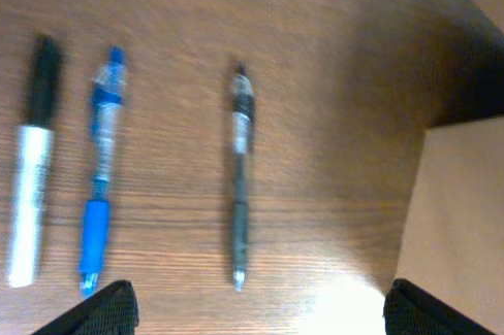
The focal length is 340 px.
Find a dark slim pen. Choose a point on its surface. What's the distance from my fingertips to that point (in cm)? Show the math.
Where the fingertips would meet: pixel (262, 299), depth ≈ 9.5 cm
Dark slim pen: pixel (243, 93), depth ≈ 20.9 cm
Forward = object depth − fingertip depth = 20.9 − 9.5 = 11.4 cm
Right of the fingertips ≈ -1.3 cm
Down from the fingertips ≈ -8.8 cm
Straight-line distance = √(forward² + right² + down²) = √(11.4² + (-1.3)² + (-8.8)²) = 14.5 cm
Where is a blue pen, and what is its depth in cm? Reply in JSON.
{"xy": [111, 80], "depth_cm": 18.9}
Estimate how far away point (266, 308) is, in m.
0.223
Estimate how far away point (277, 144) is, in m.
0.224
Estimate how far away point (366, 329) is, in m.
0.243
